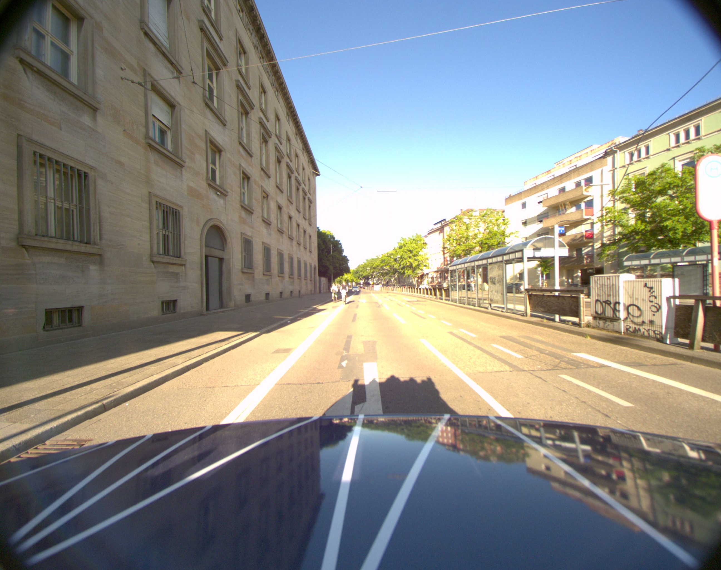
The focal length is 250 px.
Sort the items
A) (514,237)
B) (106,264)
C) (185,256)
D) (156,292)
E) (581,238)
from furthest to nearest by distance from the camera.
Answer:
(514,237), (581,238), (185,256), (156,292), (106,264)

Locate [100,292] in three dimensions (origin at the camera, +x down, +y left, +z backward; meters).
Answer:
(0.14, 7.39, -7.16)

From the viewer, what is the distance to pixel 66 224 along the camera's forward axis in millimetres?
6684

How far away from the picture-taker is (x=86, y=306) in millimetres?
6799

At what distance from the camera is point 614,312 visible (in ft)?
20.2

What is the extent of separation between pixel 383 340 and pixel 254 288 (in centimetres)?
1258

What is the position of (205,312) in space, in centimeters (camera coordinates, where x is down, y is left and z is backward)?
(120, 754, -1224)

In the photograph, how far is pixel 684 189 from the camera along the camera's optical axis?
19.7m

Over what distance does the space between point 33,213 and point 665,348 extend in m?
14.2

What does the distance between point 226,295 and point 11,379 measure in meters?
9.89

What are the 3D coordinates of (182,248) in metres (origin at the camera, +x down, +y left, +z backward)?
(-1.63, 7.41, -10.45)

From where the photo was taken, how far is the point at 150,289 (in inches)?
349

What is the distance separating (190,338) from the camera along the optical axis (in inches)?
306

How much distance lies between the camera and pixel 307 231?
3360cm

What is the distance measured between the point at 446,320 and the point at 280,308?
36.1 ft

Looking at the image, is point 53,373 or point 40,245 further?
point 40,245

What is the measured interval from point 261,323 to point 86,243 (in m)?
5.73

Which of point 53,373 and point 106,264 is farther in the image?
point 106,264

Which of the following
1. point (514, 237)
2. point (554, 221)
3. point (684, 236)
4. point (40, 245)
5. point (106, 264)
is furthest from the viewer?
point (514, 237)

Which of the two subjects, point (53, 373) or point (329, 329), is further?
point (329, 329)

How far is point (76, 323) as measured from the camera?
22.0ft

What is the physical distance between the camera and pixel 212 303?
1280 centimetres

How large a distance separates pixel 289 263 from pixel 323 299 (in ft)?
16.7
